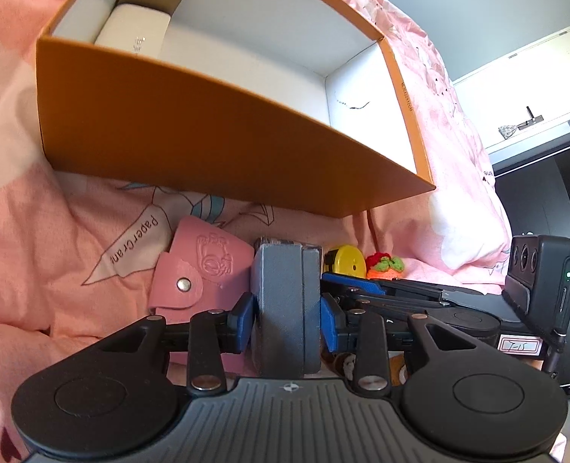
[request] how far away is the pink snap pouch @ [198, 267] from the camera in this shot
A) 0.185 meters B) 0.396 meters
[reply] A
[request] Is the spot at [480, 345] farther from the camera than the grey case @ [285, 302]?
A) Yes B) No
[reply] B
[request] Less than 0.061 meters between the lens and the spot at [285, 128]?
A) No B) Yes
[reply] A
[request] what depth is the spot at [353, 188] at
A) 0.467 meters B) 2.024 meters C) 0.225 meters D) 0.973 meters
[reply] C
[request] The spot at [129, 135] is less than 0.2 meters from camera, true?
A) Yes B) No
[reply] A
[request] I need the actual distance from the spot at [473, 161] to the pink snap pouch @ [198, 267], not the on-screen one.
A) 1.115 meters B) 0.581 meters C) 2.140 meters D) 0.303 meters
[reply] B
[request] Estimate how far from the lens the spot at [473, 161] is.
A) 0.700 meters B) 0.495 meters
[reply] B
[request] Give me the range from the camera to the spot at [207, 4].
A) 0.136 meters B) 0.224 meters C) 0.368 meters
[reply] B
